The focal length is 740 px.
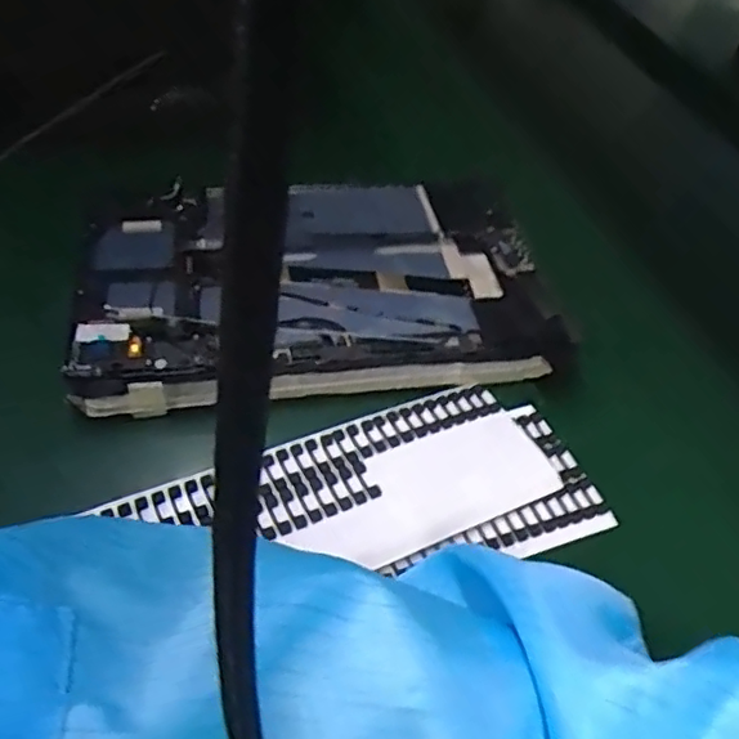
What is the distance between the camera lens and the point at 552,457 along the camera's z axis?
350mm

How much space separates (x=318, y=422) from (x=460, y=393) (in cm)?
7.2

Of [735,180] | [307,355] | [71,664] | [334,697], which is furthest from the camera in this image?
[735,180]

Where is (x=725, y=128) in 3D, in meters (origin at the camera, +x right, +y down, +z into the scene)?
(0.292, -0.198, 0.604)

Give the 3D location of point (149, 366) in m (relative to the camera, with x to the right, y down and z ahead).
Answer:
(-0.099, -0.001, 0.331)

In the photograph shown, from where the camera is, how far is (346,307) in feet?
1.231

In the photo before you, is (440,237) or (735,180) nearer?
(440,237)

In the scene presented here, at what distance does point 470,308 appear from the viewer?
377 millimetres

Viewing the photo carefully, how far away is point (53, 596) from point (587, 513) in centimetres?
23.6

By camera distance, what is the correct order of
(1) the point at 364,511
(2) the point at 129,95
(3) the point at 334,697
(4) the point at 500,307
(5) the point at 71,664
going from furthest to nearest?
(2) the point at 129,95, (4) the point at 500,307, (1) the point at 364,511, (3) the point at 334,697, (5) the point at 71,664

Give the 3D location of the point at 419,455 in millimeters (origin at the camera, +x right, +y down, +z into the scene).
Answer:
(23, 39, 335)

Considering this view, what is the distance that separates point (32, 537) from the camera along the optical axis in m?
0.176

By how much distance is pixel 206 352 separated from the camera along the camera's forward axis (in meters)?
0.333

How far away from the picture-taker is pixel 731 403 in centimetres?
51.4

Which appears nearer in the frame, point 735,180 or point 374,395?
point 374,395

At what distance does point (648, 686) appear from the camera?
0.203m

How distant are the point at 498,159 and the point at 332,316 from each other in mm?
476

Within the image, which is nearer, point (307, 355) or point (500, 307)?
point (307, 355)

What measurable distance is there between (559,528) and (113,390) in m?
0.207

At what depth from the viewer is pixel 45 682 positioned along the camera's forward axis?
0.145 m

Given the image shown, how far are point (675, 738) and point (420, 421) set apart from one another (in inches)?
7.20

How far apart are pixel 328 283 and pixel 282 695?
0.784ft

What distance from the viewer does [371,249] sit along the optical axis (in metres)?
0.413
